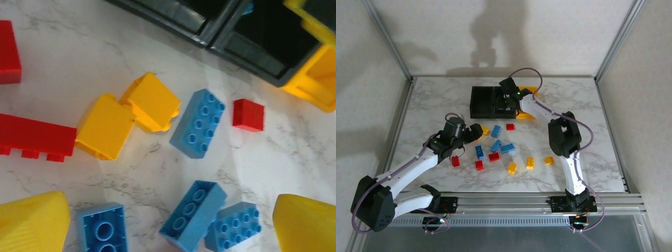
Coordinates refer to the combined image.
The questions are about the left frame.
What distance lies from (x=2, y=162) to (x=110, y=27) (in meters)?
0.14

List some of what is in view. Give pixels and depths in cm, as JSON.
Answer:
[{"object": "yellow bricks", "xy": [102, 126], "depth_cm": 17.7}, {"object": "yellow bin", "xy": [328, 79], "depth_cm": 36.6}]

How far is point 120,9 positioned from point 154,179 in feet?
0.53

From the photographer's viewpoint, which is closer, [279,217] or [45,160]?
[279,217]

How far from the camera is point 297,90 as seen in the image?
31.1cm

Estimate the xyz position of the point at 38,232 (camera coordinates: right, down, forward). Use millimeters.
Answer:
(-40, 33, 75)

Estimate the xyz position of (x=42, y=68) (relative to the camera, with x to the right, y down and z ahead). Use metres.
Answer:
(-0.096, -0.044, 0.188)

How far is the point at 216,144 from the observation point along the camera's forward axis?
274 millimetres

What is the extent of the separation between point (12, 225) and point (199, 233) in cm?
17.2

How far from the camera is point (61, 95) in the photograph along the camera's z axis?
0.636 ft

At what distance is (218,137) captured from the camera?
0.28 metres

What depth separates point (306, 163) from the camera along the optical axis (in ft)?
1.19

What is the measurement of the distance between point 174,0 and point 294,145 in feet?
0.87

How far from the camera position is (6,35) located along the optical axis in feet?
0.49

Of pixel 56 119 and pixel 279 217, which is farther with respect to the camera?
pixel 56 119

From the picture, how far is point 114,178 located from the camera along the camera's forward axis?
0.684 feet

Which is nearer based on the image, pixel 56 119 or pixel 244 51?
pixel 56 119

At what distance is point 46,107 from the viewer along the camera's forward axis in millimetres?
187
